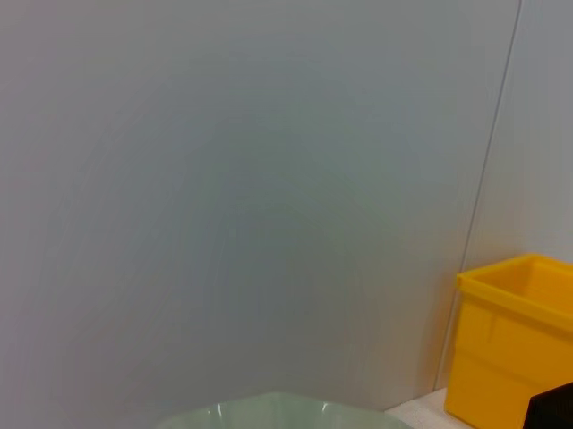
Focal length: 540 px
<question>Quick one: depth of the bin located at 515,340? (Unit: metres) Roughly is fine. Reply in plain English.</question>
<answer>Estimated at 0.40 m.</answer>
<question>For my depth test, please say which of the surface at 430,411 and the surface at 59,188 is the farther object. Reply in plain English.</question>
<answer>The surface at 430,411 is further.</answer>
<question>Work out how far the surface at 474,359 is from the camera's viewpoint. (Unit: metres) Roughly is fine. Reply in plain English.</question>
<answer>The depth is 0.42 m.</answer>
